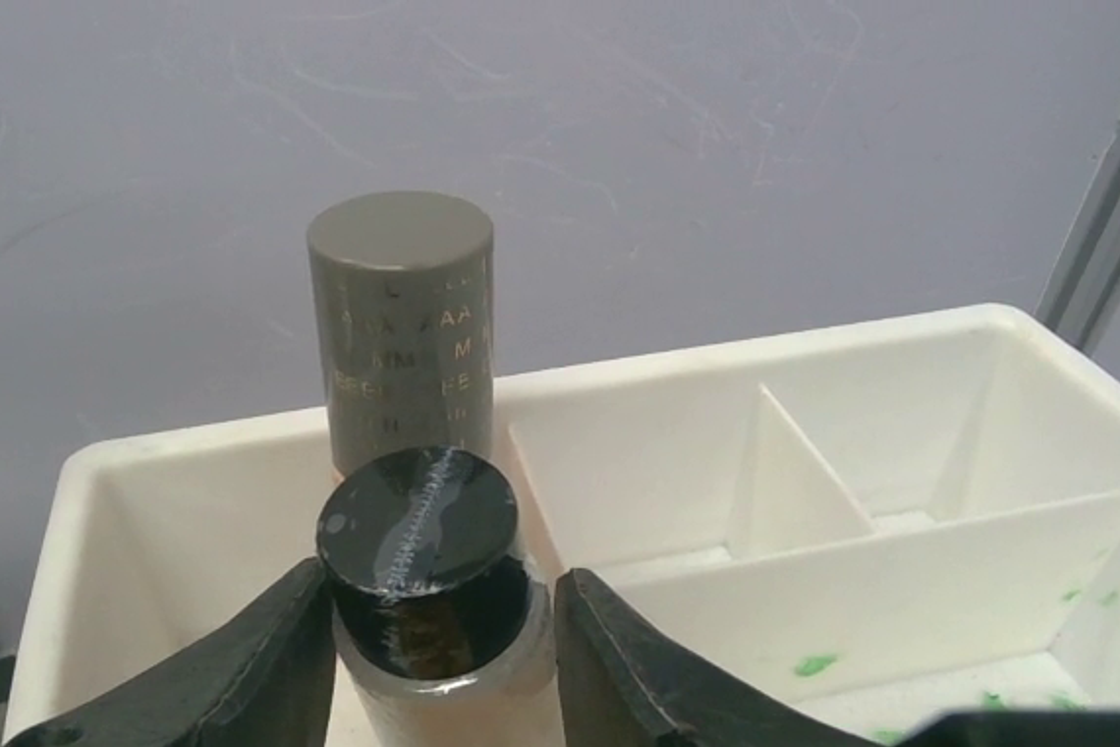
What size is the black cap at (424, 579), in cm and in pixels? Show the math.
Physical span: about 3.4 cm
Opposite edges: (404, 451), (441, 678)
Span in pixels = sqrt((441 - 404)^2 + (678 - 451)^2) = 230 px
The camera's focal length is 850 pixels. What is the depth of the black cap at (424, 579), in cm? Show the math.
Distance = focal length * physical span / span in pixels = 850 * 3.4 / 230 = 12.6 cm
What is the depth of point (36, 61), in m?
0.344
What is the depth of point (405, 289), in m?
0.124
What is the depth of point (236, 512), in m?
0.191
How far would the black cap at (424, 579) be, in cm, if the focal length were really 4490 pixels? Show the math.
Distance = focal length * physical span / span in pixels = 4490 * 3.4 / 230 = 66.4 cm
